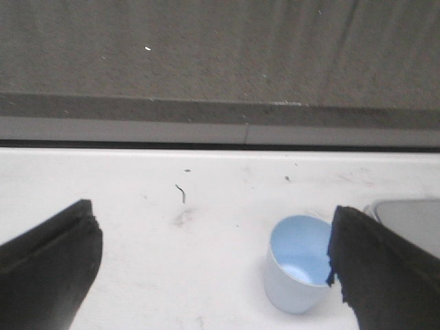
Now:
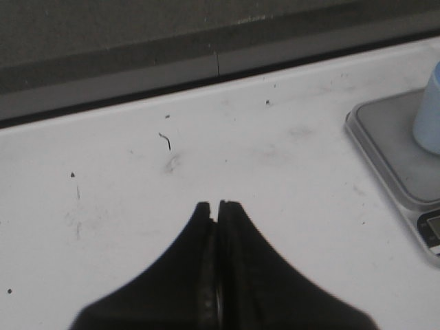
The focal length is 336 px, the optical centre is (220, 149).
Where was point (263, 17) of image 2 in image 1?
[297, 101]
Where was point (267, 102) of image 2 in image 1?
[286, 178]
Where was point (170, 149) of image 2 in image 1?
[183, 202]
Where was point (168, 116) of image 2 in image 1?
[188, 170]
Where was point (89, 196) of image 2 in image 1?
hidden
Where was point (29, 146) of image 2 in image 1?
[51, 171]
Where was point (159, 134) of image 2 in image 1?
[176, 185]
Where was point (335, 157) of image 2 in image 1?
hidden
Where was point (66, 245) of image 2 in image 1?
hidden
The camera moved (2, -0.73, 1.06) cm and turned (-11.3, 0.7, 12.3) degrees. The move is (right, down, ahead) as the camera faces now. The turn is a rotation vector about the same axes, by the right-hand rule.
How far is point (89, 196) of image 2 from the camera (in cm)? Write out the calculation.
Match in image 1: hidden, so can't triangulate
Depth ≈ 41.0 cm
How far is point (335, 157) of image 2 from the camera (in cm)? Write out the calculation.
Match in image 1: hidden, so can't triangulate
Depth ≈ 41.9 cm
